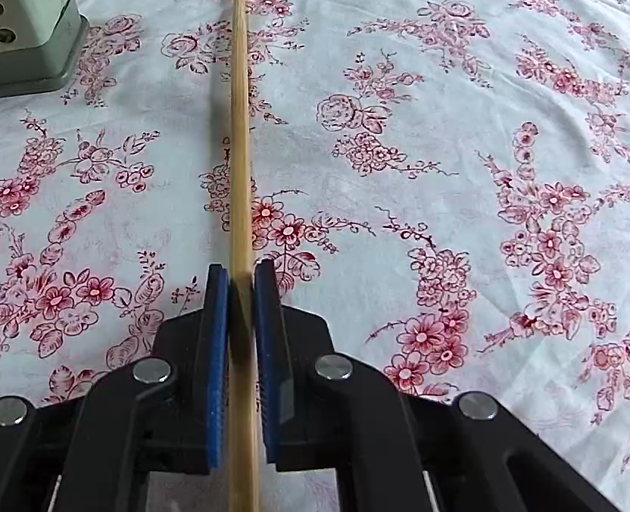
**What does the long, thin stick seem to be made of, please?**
It appears to be wood.

**Distance from pixel 625,322 to the chopstick seen at 239,125, in millimeters? Reply in plain English.**
About 149 mm, straight-line.

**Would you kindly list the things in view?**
I can see a long thin stick between black gripper jaws, a cloth with a red floral print, and part of a grey-green object in the top left corner.

**So how far away from us is the chopstick seen at 239,125 in this picture, in millimeters? Reply in plain English.**
I'd estimate 155 mm.

**What distance separates pixel 528,124 from the camera, in millimeters? Reply in plain English.**
Around 173 mm.

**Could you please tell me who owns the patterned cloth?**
Sorry, the photo can't show that.

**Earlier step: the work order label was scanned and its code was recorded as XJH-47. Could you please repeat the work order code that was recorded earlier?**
The recorded work order code was XJH-47.

